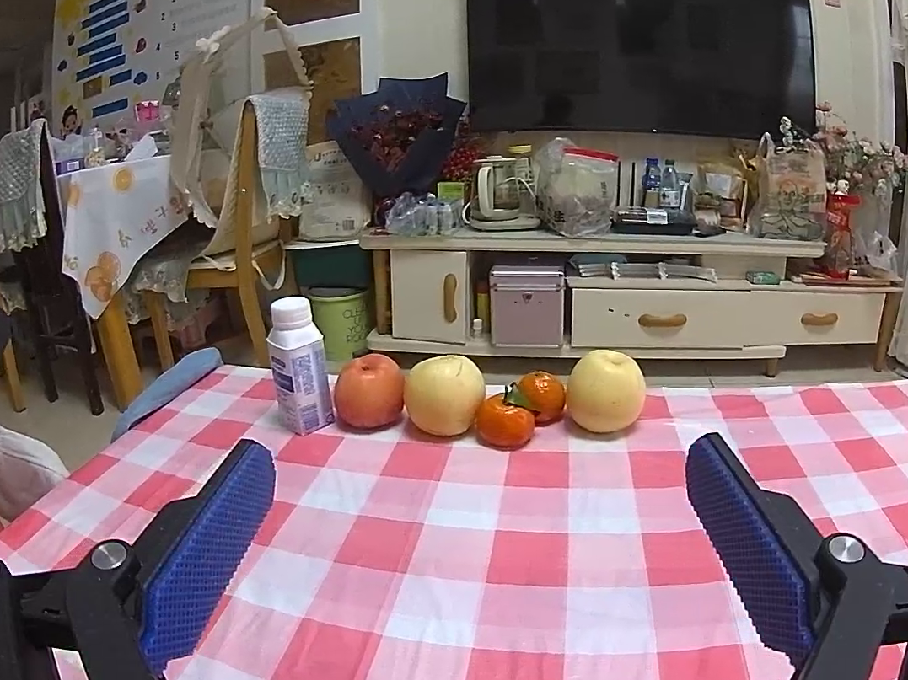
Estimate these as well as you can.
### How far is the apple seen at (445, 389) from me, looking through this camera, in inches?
18.9 in

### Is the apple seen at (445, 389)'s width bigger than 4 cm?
yep

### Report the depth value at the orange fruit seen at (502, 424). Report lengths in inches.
18.5 in

